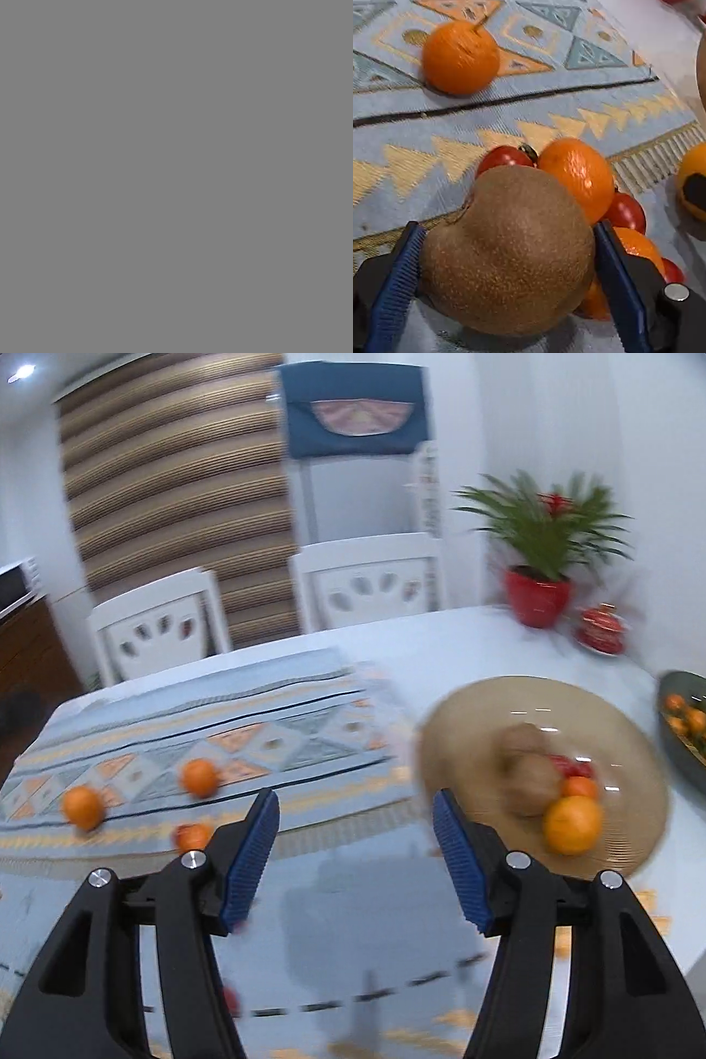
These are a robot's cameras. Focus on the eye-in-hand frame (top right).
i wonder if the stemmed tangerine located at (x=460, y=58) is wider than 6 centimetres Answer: no
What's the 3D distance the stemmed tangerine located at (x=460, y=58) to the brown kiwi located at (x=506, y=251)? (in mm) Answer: about 113 millimetres
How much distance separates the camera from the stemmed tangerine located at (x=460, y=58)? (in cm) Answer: about 17.4 centimetres
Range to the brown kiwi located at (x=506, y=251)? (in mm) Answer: about 94 millimetres
